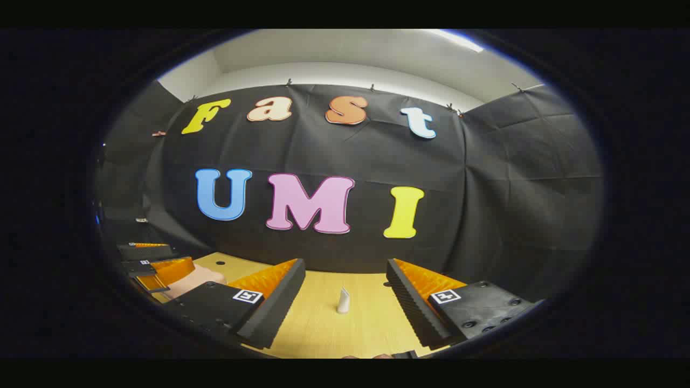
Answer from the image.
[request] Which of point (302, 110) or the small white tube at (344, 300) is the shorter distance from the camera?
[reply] Comparing how far point (302, 110) and the small white tube at (344, 300) are from the camera, the nearer is the small white tube at (344, 300).
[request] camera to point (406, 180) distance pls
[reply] The distance between the lens and point (406, 180) is 68.8 centimeters.
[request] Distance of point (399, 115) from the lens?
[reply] The distance between the lens and point (399, 115) is 64.9 centimeters.
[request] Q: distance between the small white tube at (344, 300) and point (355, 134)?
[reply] The vector from the small white tube at (344, 300) to point (355, 134) has a length of 72.5 centimeters.
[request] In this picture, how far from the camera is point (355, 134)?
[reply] From the lens, point (355, 134) is about 64.4 centimeters away.
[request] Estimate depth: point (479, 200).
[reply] Point (479, 200) appears at a camera distance of 65.9 centimeters.
